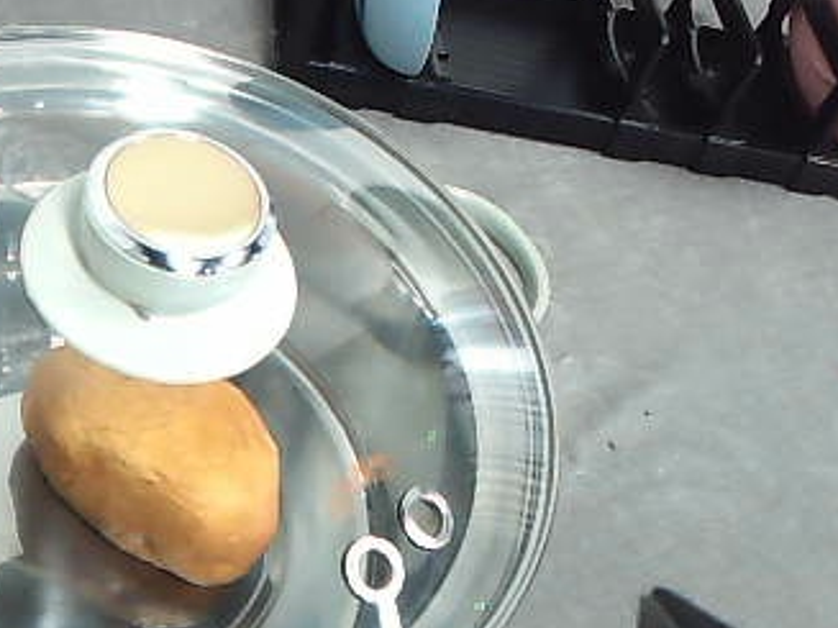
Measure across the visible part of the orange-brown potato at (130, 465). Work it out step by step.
Physical span: about 8.1 cm
Edges: (29, 444), (279, 497)
Span in pixels = sqrt((279 - 29)^2 + (497 - 444)^2) = 256 px
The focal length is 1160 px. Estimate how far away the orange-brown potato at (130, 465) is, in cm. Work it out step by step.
Distance = focal length * physical span / span in pixels = 1160 * 8.1 / 256 = 36.7 cm
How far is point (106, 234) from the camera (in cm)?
27.1
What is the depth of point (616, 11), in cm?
69.0
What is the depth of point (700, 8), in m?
0.749
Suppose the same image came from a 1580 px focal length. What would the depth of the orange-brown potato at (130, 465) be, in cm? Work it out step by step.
Distance = focal length * physical span / span in pixels = 1580 * 8.1 / 256 = 50.0 cm
